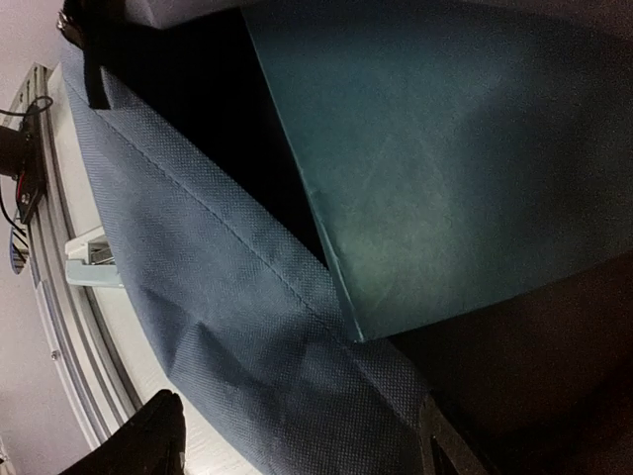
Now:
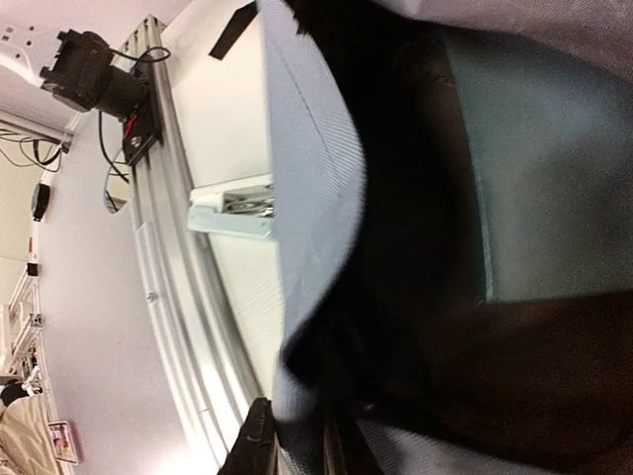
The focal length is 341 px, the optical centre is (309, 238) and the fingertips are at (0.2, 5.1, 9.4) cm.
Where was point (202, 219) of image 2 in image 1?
[75, 272]
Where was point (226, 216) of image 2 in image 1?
[91, 267]
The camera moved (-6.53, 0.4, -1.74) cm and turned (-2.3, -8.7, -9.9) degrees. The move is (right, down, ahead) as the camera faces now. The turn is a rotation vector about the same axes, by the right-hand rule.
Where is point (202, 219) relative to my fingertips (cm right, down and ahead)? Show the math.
Same point in image 1: (75, 272)
Lens distortion: too large to triangulate
Depth ≈ 27.8 cm
Right of the camera ≈ -9.0 cm
Down from the camera ≈ -1.6 cm
Offset = (right, down, depth) − fingertips = (-9.0, -1.6, 27.8) − (0.2, 5.1, 9.4) = (-9.2, -6.7, 18.4) cm
If I closed now, would that point be between the fingertips? no
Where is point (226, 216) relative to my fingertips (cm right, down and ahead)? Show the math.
Same point in image 1: (91, 267)
Lens distortion: too large to triangulate
Depth ≈ 26.2 cm
Right of the camera = (x − centre x) × depth / focal length = (226 − 309) × 26.2 / 341 = -6.4 cm
Down from the camera = (y − centre y) × depth / focal length = (216 − 238) × 26.2 / 341 = -1.7 cm
Offset = (right, down, depth) − fingertips = (-6.4, -1.7, 26.2) − (0.2, 5.1, 9.4) = (-6.6, -6.8, 16.8) cm
If I closed now, would that point be between the fingertips? no
